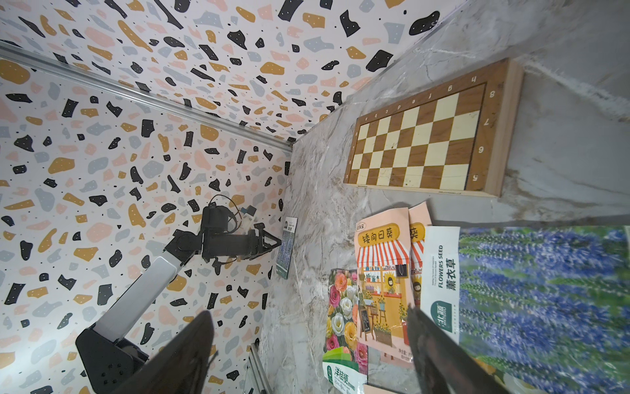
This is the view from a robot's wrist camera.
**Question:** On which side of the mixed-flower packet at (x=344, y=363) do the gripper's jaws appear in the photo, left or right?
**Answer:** left

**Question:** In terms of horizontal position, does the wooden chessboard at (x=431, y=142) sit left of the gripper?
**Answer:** no

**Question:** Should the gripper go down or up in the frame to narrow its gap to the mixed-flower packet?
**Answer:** down

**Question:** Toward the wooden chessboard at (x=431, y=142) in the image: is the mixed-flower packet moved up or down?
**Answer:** up

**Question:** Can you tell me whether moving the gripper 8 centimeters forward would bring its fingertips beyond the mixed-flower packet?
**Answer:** no

